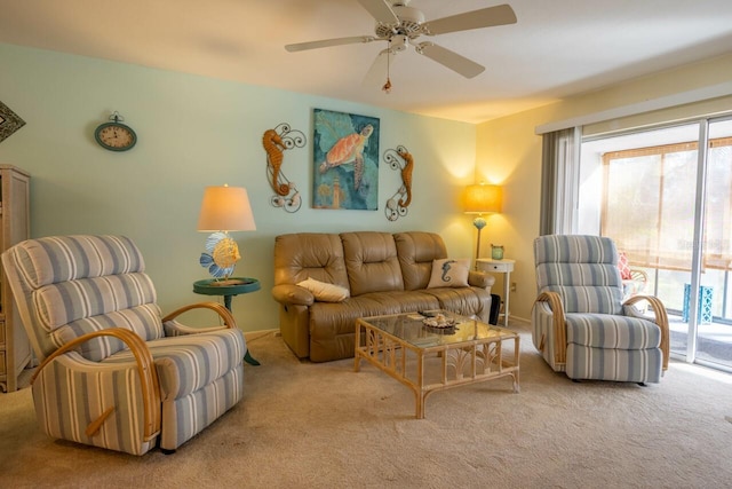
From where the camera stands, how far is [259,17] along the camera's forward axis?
8.05ft

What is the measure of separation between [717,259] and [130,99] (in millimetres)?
5722

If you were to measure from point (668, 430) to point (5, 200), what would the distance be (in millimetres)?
4180

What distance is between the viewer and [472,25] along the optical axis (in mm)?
1949

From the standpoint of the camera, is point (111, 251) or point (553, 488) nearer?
point (553, 488)

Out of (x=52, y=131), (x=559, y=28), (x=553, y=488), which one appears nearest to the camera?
(x=553, y=488)

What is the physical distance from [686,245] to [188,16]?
458cm

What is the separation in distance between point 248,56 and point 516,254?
11.5ft

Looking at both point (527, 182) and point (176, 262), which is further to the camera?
point (527, 182)

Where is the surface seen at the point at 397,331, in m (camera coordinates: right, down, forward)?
(0.21, 0.59, 2.62)

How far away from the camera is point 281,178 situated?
393cm

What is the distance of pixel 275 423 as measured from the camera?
217 cm

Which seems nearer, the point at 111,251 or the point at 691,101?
the point at 111,251

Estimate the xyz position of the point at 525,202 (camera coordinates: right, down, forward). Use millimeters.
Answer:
(1842, -488, 4492)

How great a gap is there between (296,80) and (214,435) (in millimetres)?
2962

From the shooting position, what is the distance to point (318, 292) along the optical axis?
10.5ft

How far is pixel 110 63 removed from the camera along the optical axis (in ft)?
10.5

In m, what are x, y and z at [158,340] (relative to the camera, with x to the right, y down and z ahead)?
(-1.19, 0.55, 2.24)

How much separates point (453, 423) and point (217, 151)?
9.93 feet

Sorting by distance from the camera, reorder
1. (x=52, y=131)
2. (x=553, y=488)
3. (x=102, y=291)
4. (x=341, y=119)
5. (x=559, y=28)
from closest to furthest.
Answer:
1. (x=553, y=488)
2. (x=102, y=291)
3. (x=559, y=28)
4. (x=52, y=131)
5. (x=341, y=119)

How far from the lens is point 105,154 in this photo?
10.6ft

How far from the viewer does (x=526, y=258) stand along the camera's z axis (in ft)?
14.7

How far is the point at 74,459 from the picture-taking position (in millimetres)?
1798
